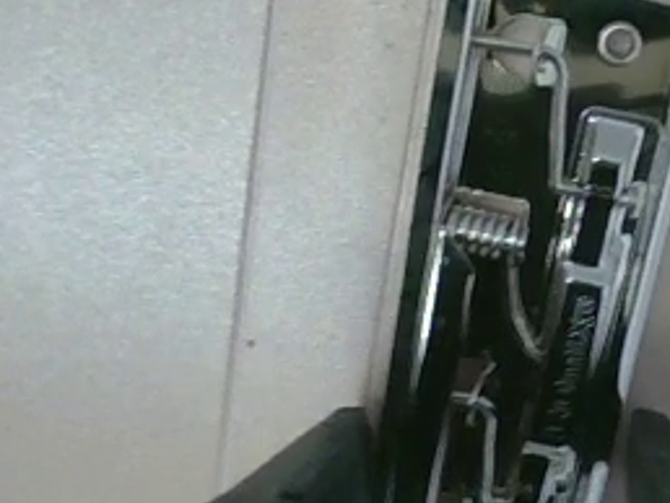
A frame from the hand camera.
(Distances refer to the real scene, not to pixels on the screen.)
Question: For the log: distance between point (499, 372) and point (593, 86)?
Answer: 0.040 meters

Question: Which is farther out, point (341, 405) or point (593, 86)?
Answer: point (341, 405)

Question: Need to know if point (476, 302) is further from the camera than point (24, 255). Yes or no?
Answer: no

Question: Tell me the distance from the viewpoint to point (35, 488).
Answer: 0.173 meters

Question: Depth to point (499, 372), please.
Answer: 0.137 meters

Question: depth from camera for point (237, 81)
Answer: 0.146 meters

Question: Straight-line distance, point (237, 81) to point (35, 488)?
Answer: 0.076 meters

